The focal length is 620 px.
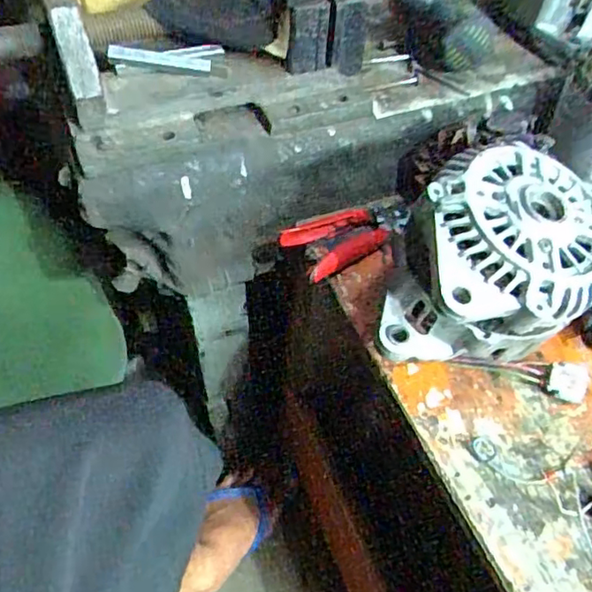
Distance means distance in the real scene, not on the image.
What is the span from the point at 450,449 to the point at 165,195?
297 millimetres

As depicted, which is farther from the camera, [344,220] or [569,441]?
[344,220]

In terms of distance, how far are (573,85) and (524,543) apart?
15.97 inches

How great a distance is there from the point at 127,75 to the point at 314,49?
15.5 cm

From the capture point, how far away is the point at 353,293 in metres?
0.532

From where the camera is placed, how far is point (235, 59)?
1.685 ft

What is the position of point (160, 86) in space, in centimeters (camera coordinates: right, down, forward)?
(-11.0, -17.0, 50.0)

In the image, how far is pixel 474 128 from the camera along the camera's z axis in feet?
1.680

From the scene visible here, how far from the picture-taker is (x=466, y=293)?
376 millimetres

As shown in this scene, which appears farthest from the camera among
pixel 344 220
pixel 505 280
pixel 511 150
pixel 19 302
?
pixel 19 302

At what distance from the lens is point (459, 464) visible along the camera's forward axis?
0.436m

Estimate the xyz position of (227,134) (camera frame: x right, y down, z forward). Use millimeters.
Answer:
(-57, -135, 516)

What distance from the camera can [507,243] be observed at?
393 millimetres

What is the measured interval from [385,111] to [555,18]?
0.712ft

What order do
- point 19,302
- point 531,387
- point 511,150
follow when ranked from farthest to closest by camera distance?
point 19,302 → point 531,387 → point 511,150

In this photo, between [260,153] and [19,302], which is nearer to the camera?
[260,153]

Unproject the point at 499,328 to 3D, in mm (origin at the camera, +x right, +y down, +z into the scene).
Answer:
(137, 22, 415)

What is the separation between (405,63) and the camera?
23.63 inches

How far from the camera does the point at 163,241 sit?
1.758 ft

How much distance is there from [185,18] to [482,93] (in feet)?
0.927

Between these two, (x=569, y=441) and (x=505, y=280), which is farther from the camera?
(x=569, y=441)

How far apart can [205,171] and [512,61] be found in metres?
0.333

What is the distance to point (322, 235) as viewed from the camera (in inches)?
21.87
